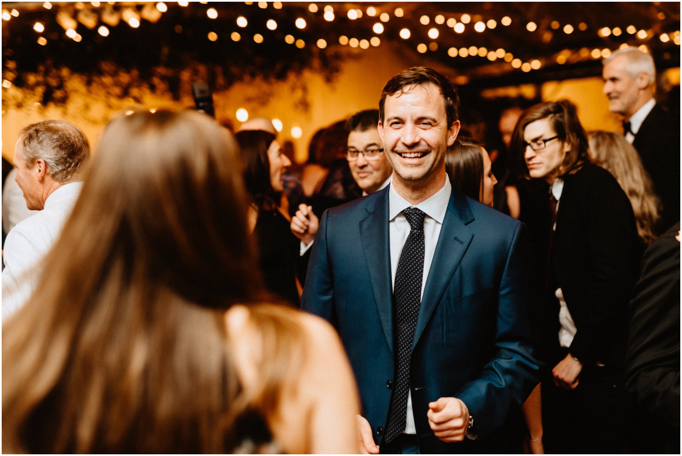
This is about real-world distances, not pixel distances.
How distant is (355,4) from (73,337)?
16.2 ft

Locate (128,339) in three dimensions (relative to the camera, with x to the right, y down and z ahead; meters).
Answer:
(-0.31, 0.16, 0.81)

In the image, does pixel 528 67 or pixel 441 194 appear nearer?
pixel 441 194

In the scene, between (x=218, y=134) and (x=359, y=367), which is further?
(x=359, y=367)

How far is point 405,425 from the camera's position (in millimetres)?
1542

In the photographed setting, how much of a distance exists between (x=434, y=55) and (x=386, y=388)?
5576 mm

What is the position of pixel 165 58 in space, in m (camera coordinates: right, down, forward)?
(-1.63, -1.58, 5.14)

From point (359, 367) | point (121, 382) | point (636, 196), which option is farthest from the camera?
point (636, 196)

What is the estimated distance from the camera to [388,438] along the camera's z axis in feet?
5.05

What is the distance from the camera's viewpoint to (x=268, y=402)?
2.74 ft

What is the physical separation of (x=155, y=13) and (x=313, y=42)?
5.19ft

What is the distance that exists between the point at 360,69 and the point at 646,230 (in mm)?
4013

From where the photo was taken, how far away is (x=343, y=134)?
3914mm

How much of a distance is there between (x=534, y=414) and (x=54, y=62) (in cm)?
476

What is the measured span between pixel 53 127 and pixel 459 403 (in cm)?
179

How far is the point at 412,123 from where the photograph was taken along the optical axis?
1678 mm

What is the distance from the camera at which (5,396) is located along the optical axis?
83cm

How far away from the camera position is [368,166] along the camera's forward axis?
2730 millimetres

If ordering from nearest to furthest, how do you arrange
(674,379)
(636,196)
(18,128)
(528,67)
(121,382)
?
(121,382) < (674,379) < (636,196) < (18,128) < (528,67)

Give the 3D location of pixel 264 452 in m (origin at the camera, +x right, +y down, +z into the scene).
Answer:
(-0.12, 0.35, 0.86)

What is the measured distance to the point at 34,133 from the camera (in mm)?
2129

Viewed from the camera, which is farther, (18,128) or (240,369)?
(18,128)

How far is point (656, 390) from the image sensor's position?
4.51 ft
